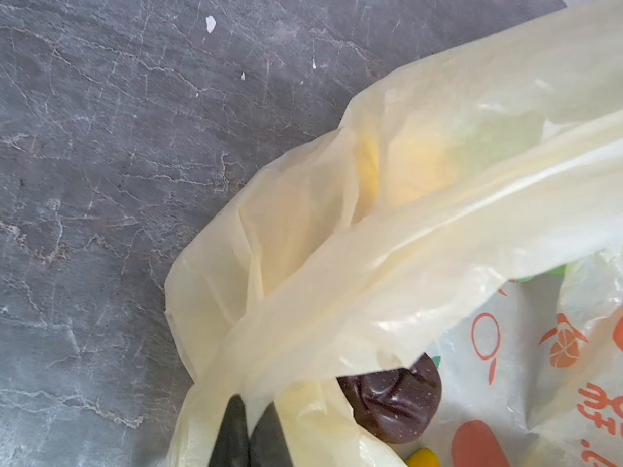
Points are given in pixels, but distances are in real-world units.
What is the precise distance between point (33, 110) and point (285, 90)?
0.139m

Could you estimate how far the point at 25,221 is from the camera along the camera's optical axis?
0.132 meters

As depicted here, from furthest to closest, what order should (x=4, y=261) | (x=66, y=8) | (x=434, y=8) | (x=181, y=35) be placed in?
1. (x=434, y=8)
2. (x=181, y=35)
3. (x=66, y=8)
4. (x=4, y=261)

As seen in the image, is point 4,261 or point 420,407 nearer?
point 4,261

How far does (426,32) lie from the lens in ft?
0.963

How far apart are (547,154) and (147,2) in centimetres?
19.8

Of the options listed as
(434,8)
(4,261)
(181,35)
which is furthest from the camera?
(434,8)

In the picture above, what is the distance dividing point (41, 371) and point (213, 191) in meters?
0.111

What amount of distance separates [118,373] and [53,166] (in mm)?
96

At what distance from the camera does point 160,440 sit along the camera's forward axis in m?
0.151

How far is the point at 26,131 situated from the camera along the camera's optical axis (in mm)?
136

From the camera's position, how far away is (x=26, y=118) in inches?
5.37

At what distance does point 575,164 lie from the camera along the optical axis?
7.5 centimetres

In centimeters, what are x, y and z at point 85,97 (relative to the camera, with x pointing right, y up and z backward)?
(-11.2, 6.4, -15.1)

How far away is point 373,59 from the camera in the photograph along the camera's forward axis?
0.848 ft

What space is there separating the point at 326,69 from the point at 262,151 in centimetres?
7.7

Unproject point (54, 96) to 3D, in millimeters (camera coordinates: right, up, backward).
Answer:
(-124, 62, -144)

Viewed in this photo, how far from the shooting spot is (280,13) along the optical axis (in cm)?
22.0

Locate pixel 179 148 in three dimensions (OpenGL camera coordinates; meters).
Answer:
(-0.071, 0.043, -0.173)

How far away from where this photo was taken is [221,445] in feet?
0.238

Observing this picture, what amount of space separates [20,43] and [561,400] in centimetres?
37.5

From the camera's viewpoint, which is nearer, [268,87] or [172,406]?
[172,406]
